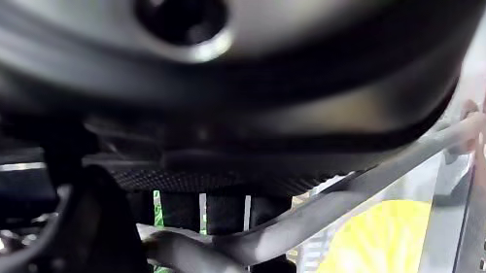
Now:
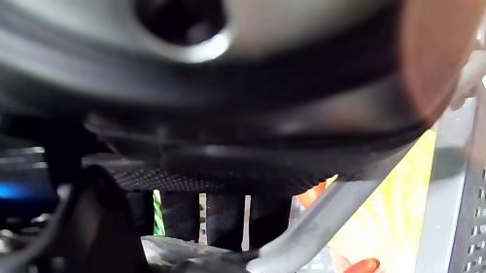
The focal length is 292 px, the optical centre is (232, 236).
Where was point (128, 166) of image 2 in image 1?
on the gripper
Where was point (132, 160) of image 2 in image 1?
on the gripper
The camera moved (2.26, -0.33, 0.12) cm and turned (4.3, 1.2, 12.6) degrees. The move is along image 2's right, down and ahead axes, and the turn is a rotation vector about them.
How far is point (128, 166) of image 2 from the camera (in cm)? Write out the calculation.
Match in image 1: it moves with the camera, so can't triangulate
Depth: about 6.1 cm
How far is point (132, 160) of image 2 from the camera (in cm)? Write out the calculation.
Match in image 1: it moves with the camera, so can't triangulate
Depth: about 5.8 cm
